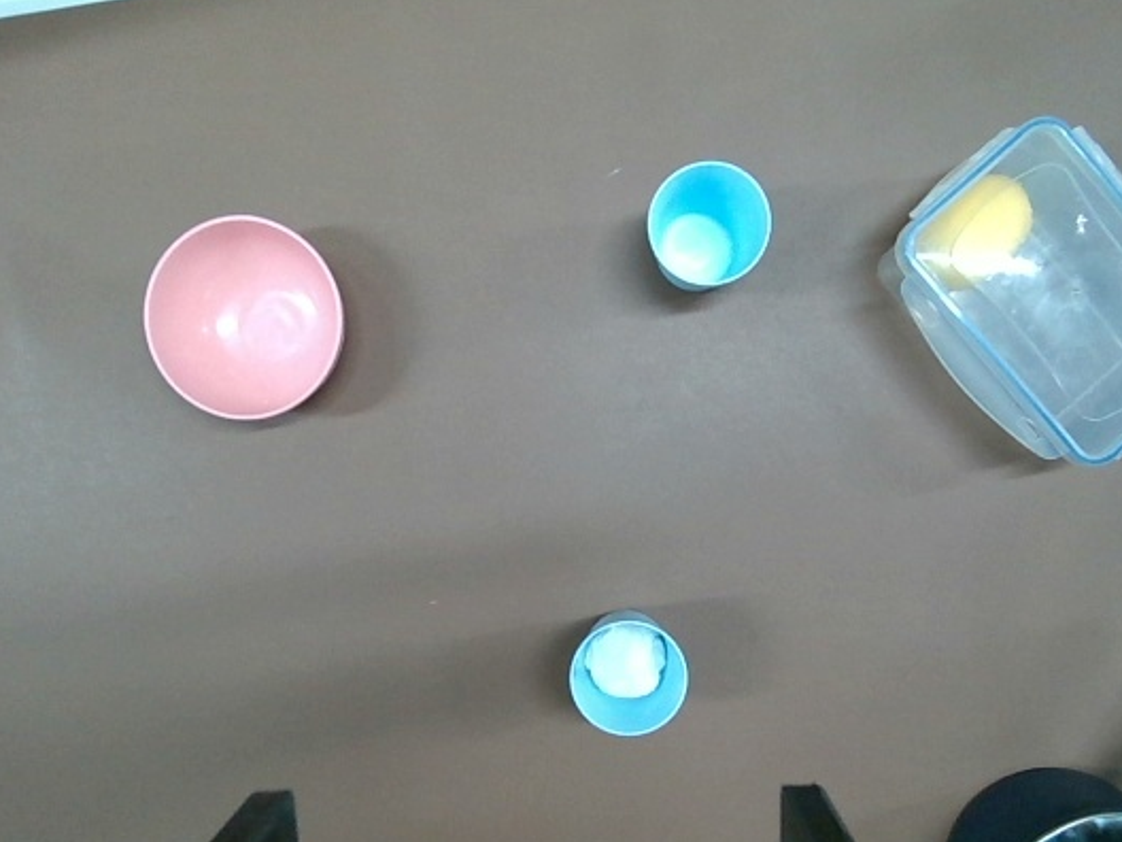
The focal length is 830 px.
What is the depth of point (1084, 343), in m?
0.55
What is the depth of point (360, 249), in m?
0.59
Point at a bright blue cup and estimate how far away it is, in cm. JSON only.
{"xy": [710, 209], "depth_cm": 56.7}
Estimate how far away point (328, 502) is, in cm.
60.6
